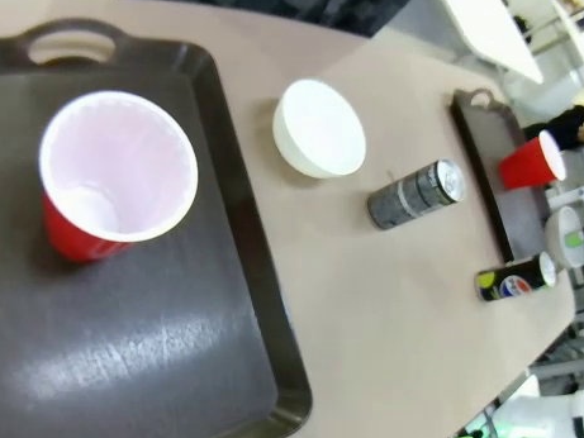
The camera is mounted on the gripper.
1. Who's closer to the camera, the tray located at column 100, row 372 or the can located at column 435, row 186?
It's the tray.
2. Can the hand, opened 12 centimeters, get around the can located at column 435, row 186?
yep
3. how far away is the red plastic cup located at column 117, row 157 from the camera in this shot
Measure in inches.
About 12.0 inches from the camera.
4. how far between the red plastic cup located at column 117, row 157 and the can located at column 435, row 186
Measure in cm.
Roughly 34.3 centimeters in a straight line.
